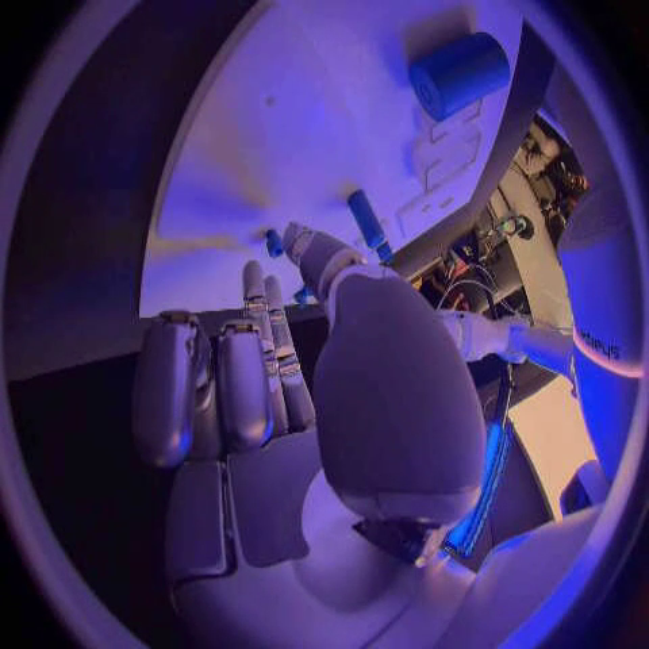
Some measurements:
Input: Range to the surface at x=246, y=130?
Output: I'd say 6.6 centimetres.
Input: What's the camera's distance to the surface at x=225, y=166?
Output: Its depth is about 7.6 centimetres.
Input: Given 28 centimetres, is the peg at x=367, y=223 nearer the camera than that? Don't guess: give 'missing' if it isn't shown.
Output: yes
